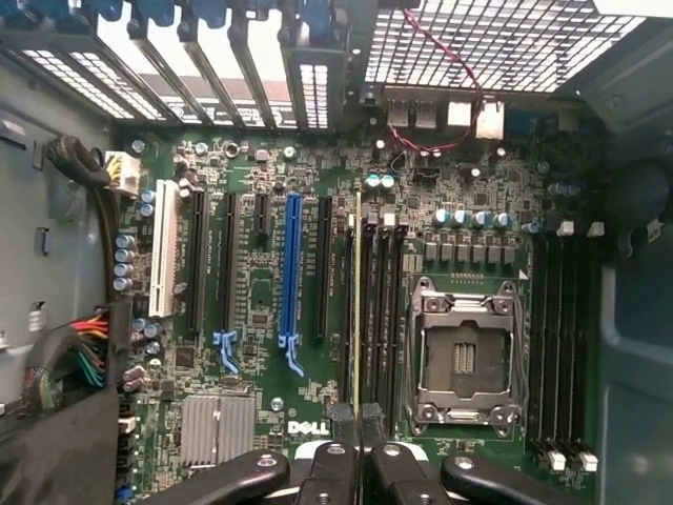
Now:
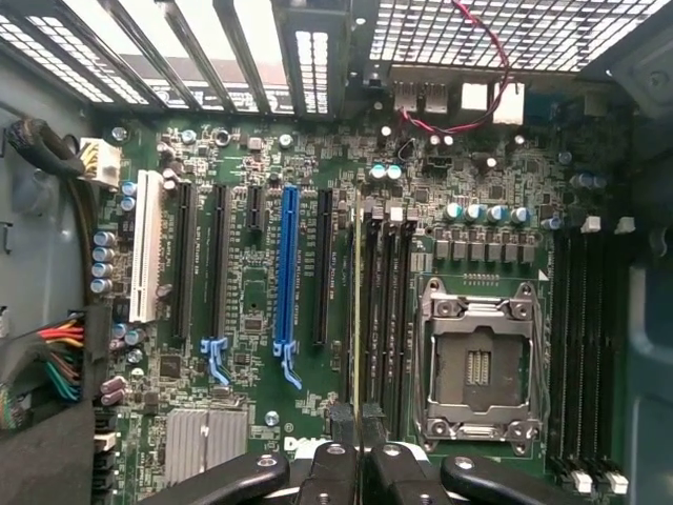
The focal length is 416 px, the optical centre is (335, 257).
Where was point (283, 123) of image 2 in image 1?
[287, 136]
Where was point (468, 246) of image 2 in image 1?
[455, 248]
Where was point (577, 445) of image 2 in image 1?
[554, 429]
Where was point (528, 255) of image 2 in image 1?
[509, 256]
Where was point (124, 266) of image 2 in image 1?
[143, 266]
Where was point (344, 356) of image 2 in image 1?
[342, 347]
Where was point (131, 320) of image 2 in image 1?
[151, 315]
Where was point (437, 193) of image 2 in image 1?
[427, 199]
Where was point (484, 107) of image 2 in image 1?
[468, 123]
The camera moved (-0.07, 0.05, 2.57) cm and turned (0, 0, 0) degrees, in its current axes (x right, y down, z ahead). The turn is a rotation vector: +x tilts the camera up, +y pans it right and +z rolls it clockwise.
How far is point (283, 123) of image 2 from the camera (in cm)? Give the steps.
In image 1: (287, 136)
Lens distortion: small
With the camera's turn undone = (287, 136) rotated by (0, 0, 0) degrees = (287, 136)
Parallax in y = 136 - 123 = 13 px
Pixels from centre = 136 - 257 = -121 px
Depth = (focal length · move down - pixels from centre · move ahead) / parallax = (416 · 0.05 - (-121) · 2.57) / 13 = (20.8 - (-310.97)) / 13 = 331.77 / 13 = 25.5 cm
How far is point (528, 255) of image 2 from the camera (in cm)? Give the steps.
In image 1: (509, 256)
Lens distortion: small
With the camera's turn undone = (509, 256) rotated by (0, 0, 0) degrees = (509, 256)
Parallax in x = 509 - 528 = -19 px
Pixels from centre = 509 - 335 = 174 px
Depth = (focal length · move right - pixels from centre · move ahead) / parallax = (416 · (-0.07) - 174 · 2.57) / (-19) = (-29.12 - 447.18) / (-19) = -476.3 / (-19) = 25.1 cm
